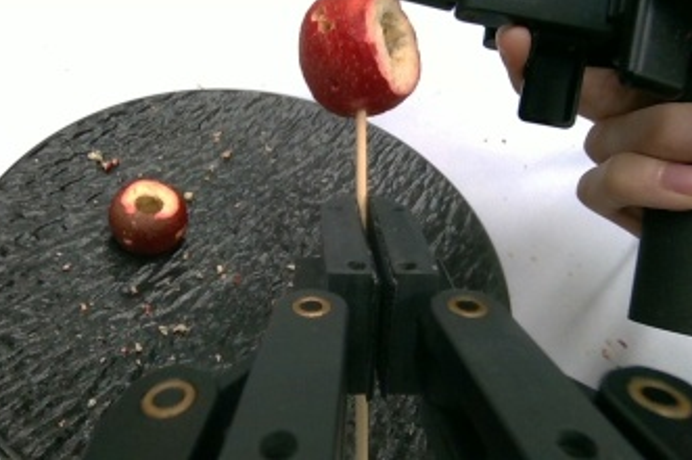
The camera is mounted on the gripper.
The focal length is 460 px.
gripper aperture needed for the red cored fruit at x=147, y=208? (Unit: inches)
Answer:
approximately 1.1in
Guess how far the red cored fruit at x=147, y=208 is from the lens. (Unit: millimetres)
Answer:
approximately 174mm
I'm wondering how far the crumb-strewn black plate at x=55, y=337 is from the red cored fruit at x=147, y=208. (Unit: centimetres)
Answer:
approximately 5.5cm
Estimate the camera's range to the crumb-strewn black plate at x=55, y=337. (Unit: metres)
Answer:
approximately 0.144m
